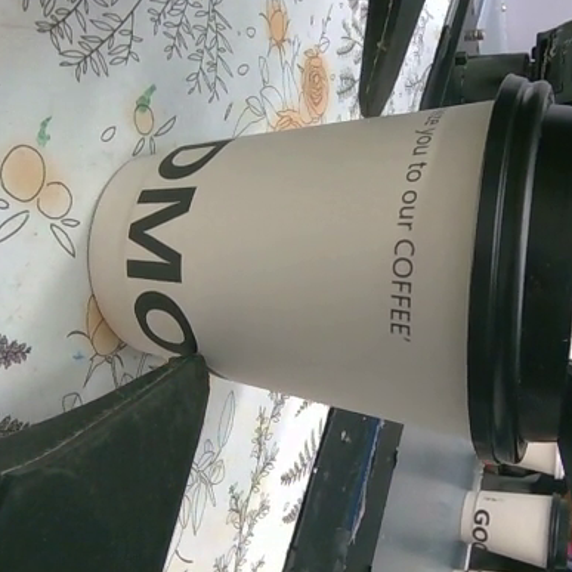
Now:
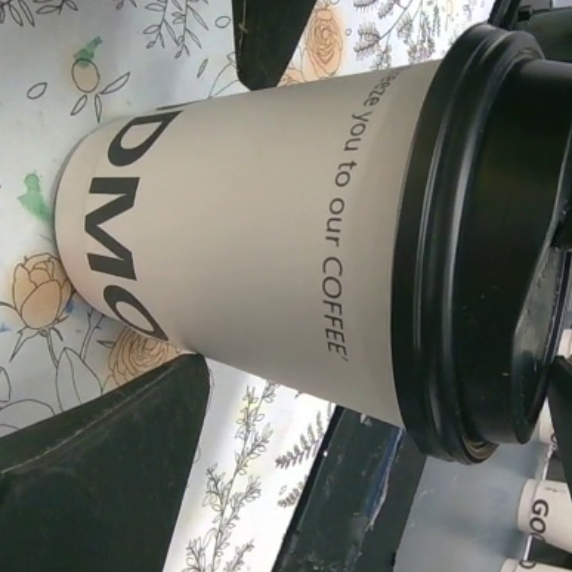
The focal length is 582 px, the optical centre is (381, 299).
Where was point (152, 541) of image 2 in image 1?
on the gripper
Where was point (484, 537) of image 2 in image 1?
[433, 549]
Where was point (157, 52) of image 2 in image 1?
[195, 98]
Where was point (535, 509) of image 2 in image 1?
[477, 519]
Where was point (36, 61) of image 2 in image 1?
[108, 107]
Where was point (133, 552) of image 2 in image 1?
on the gripper
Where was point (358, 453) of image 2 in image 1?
[341, 469]
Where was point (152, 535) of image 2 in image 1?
on the gripper
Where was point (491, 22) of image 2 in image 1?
[433, 66]
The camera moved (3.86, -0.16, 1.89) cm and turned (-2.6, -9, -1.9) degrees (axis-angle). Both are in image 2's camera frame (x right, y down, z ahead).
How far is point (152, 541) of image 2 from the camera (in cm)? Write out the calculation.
Match in image 1: it moves with the camera, so can't triangulate
Depth: about 11.6 cm
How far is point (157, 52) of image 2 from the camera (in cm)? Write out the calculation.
Match in image 1: (195, 98)
Lens distortion: small
With the camera's turn undone = (195, 98) rotated by (2.6, 9, 1.9) degrees = (296, 71)
Disparity in x = 296 - 157 = 139 px
Pixels from centre = 296 - 381 = -85 px
Depth = (focal length * move right - pixels from centre * move ahead) / disparity = (582 * 3.86 - (-85) * 1.89) / 139 = (2246.52 - (-160.65)) / 139 = 2407.17 / 139 = 17.3 cm
